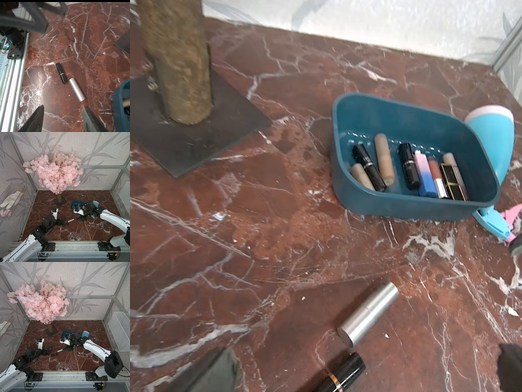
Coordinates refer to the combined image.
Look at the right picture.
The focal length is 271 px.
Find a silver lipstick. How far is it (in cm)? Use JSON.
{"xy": [368, 313], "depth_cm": 27.8}
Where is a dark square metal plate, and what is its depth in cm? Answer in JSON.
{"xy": [230, 133], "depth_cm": 34.8}
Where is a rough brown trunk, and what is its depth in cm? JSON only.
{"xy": [172, 41], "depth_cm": 25.4}
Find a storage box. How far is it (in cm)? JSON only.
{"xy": [397, 211], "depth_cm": 34.6}
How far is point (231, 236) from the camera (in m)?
0.288
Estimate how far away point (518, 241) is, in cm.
18.2
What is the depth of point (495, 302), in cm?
36.8
